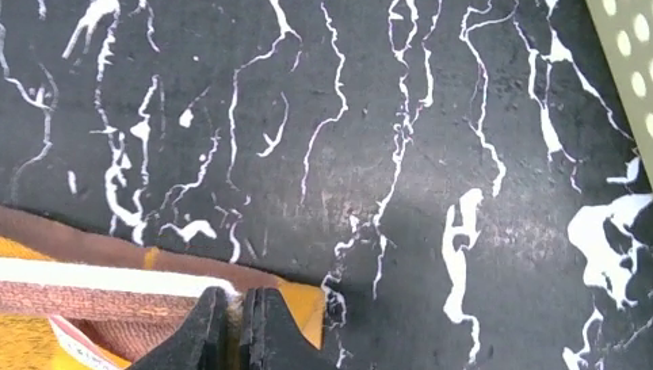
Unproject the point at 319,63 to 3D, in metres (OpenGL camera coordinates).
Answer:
(-0.004, 0.049, -0.246)

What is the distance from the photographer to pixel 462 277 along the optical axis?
234 mm

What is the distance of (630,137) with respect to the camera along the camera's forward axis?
0.761 ft

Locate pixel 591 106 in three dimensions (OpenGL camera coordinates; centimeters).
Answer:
(9.9, 2.9, -23.4)

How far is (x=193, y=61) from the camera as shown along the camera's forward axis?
252 mm

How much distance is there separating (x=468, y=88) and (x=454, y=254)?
0.213ft

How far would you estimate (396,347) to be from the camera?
23.4cm

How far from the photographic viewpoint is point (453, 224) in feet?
0.773

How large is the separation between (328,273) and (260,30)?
0.105 m

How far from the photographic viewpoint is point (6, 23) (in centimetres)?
26.2

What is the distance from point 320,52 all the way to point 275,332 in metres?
0.163

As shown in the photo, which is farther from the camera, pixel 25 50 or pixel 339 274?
pixel 25 50

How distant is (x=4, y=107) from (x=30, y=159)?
0.027 meters

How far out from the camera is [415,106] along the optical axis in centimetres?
24.1

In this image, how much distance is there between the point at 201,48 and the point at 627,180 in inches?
6.96

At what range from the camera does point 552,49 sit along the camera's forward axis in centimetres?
23.7

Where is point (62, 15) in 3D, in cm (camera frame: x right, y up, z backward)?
(-11.9, 7.6, -26.0)

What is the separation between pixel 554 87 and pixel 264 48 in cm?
11.5

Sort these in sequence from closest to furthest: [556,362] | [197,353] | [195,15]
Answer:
[197,353]
[556,362]
[195,15]

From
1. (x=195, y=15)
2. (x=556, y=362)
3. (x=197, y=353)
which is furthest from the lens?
(x=195, y=15)

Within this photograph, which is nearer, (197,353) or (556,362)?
(197,353)

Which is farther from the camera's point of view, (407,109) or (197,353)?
(407,109)

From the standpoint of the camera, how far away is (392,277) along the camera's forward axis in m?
0.236
